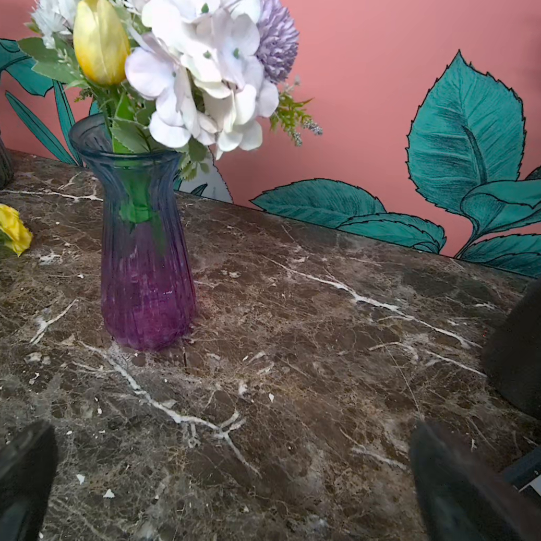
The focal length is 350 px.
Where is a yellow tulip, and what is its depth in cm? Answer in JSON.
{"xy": [101, 40], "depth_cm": 20.2}
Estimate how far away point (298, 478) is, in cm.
30.3
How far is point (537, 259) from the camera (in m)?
0.561
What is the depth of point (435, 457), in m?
0.082
